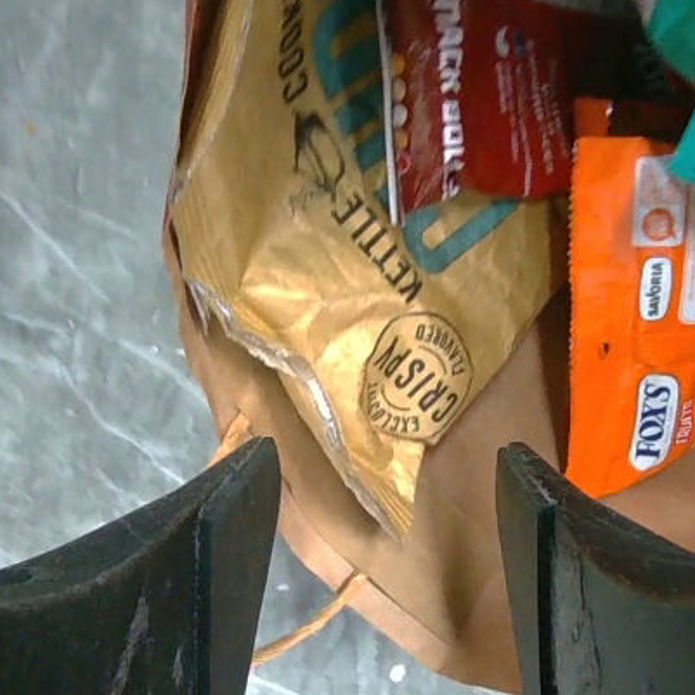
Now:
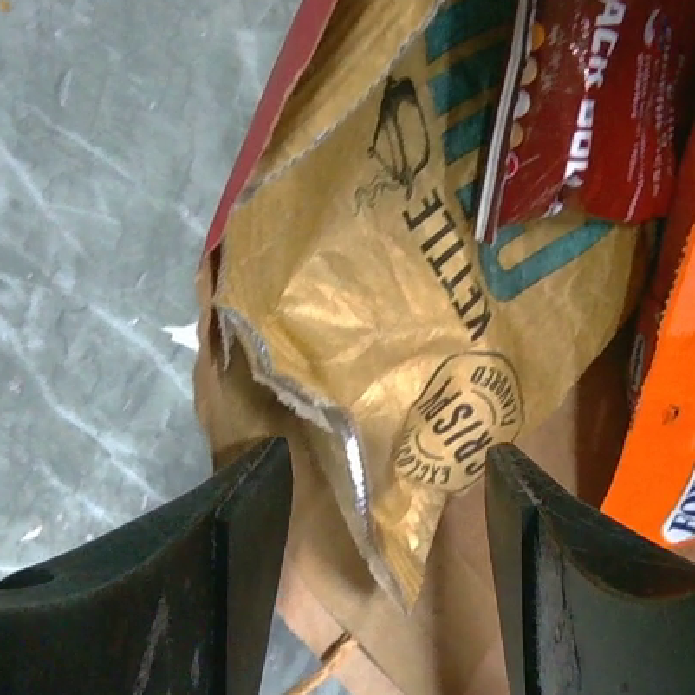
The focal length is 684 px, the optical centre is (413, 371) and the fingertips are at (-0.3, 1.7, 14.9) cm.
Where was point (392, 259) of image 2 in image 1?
[328, 247]
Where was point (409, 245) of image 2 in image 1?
[341, 235]
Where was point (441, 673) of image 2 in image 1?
[445, 600]
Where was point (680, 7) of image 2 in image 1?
[534, 24]
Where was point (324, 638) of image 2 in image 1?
[338, 574]
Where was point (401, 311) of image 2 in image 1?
[340, 283]
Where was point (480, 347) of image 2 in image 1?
[416, 308]
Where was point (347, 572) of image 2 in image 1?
[350, 518]
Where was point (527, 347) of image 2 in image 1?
[465, 309]
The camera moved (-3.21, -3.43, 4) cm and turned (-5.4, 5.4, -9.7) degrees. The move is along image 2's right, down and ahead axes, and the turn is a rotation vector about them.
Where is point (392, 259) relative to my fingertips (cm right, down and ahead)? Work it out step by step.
Match in image 1: (328, 247)
Lens distortion: small
Corrected for the turn = (328, 247) rotated by (5.4, -5.4, 9.7) degrees = (288, 158)
Parallax in x = 288 − 392 = -104 px
Pixels from centre = 288 − 413 = -125 px
Depth = (focal length × move right − pixels from centre × move ahead) / parallax = (684 × (-3.21) − (-125) × 4) / (-104) = (-2195.64 − (-500)) / (-104) = -1695.64 / (-104) = 16.3 cm
Right of the camera = (x − centre x) × depth / focal length = (392 − 413) × 16.3 / 684 = -0.5 cm
Down from the camera = (y − centre y) × depth / focal length = (259 − 371) × 16.3 / 684 = -2.7 cm
Offset = (right, down, depth) − fingertips = (-0.5, -2.7, 16.3) − (-0.3, 1.7, 14.9) = (-0.2, -4.4, 1.4) cm
Between the fingers? no
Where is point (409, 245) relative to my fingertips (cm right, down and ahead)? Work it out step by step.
Match in image 1: (341, 235)
Lens distortion: small
Corrected for the turn = (341, 235) rotated by (5.4, -5.4, 9.7) degrees = (303, 148)
Parallax in x = 303 − 409 = -106 px
Pixels from centre = 303 − 413 = -110 px
Depth = (focal length × move right − pixels from centre × move ahead) / parallax = (684 × (-3.21) − (-110) × 4) / (-106) = (-2195.64 − (-440)) / (-106) = -1755.64 / (-106) = 16.6 cm
Right of the camera = (x − centre x) × depth / focal length = (409 − 413) × 16.6 / 684 = -0.1 cm
Down from the camera = (y − centre y) × depth / focal length = (245 − 371) × 16.6 / 684 = -3.1 cm
Offset = (right, down, depth) − fingertips = (-0.1, -3.1, 16.6) − (-0.3, 1.7, 14.9) = (0.2, -4.8, 1.7) cm
Between the fingers? no
